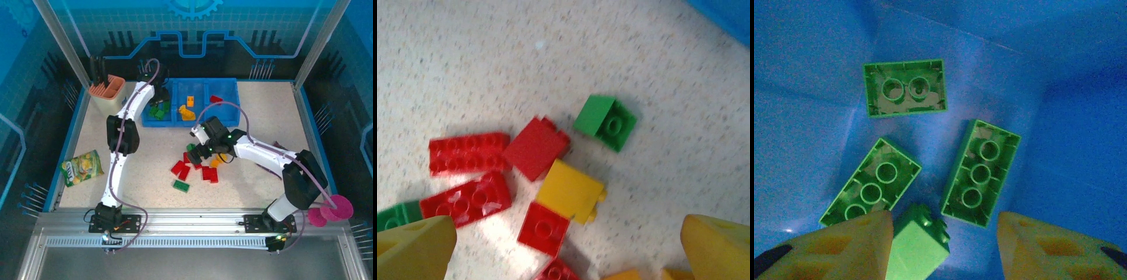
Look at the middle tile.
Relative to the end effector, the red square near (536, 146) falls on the left.
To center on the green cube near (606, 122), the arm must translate right.
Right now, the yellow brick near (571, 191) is 6.3cm from the gripper tips.
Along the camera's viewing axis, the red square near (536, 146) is 16.3cm out.
